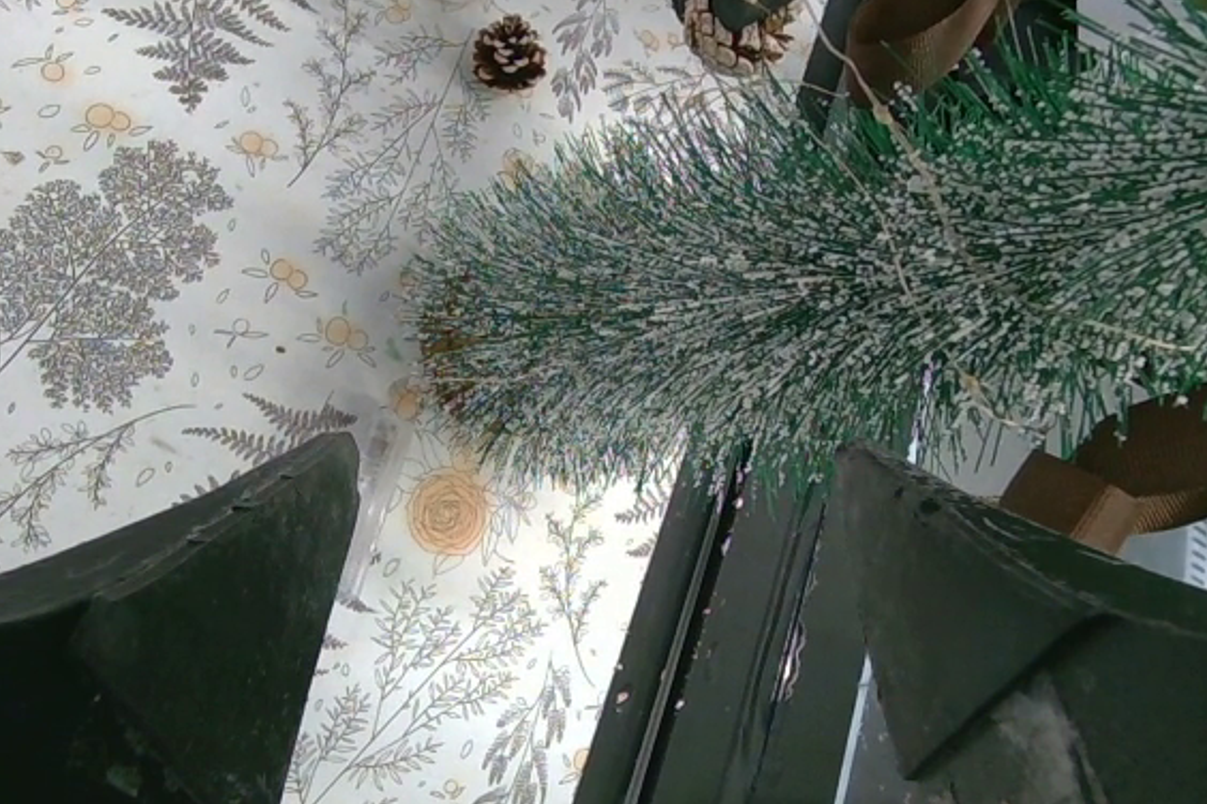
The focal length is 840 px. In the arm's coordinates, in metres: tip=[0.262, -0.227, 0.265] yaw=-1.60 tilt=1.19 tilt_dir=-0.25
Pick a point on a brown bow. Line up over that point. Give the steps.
Brown bow: at (1186, 465)
Where the gripper would land: (315, 525)
Error right in the picture ≈ 0.094 m
Error up in the picture ≈ 0.000 m
Picture right, in the arm's axes = (cos(yaw), sin(yaw)) = (cos(-1.60), sin(-1.60)) = (-0.029, -1.000)
Picture up, in the arm's axes = (-sin(yaw), cos(yaw)) = (1.000, -0.029)
Move = error right × picture right + error up × picture up = 0.094 × (-0.029, -1.000) + 0.000 × (1.000, -0.029) = (-0.003, -0.094) m
Target = tip + move = (0.262, -0.227) + (-0.003, -0.094) = (0.259, -0.321) m
Distance to move = √((-0.003)² + (-0.094)²) = 0.094 m
Lined up before moving (within 0.02 m)? 0.094 ≥ 0.02, so no
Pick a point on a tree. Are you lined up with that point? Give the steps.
Tree: at (724, 276)
Where the gripper would land: (315, 525)
Error right in the picture ≈ 0.048 m
Error up in the picture ≈ 0.050 m
Picture right, in the arm's axes = (cos(yaw), sin(yaw)) = (cos(-1.60), sin(-1.60)) = (-0.029, -1.000)
Picture up, in the arm's axes = (-sin(yaw), cos(yaw)) = (1.000, -0.029)
Move = error right × picture right + error up × picture up = 0.048 × (-0.029, -1.000) + 0.050 × (1.000, -0.029) = (0.049, -0.049) m
Target = tip + move = (0.262, -0.227) + (0.049, -0.049) = (0.311, -0.276) m
Distance to move = √(0.049² + (-0.049)²) = 0.069 m
Lined up (within 0.02 m)? 0.069 ≥ 0.02, so no
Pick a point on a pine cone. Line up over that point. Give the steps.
Pine cone: at (510, 63)
Where the gripper would land: (315, 525)
Error right in the picture ≈ 0.065 m
Error up in the picture ≈ 0.231 m
Picture right, in the arm's axes = (cos(yaw), sin(yaw)) = (cos(-1.60), sin(-1.60)) = (-0.029, -1.000)
Picture up, in the arm's axes = (-sin(yaw), cos(yaw)) = (1.000, -0.029)
Move = error right × picture right + error up × picture up = 0.065 × (-0.029, -1.000) + 0.231 × (1.000, -0.029) = (0.229, -0.072) m
Target = tip + move = (0.262, -0.227) + (0.229, -0.072) = (0.491, -0.299) m
Distance to move = √(0.229² + (-0.072)²) = 0.240 m
Lined up before moving (within 0.02 m)? 0.240 ≥ 0.02, so no
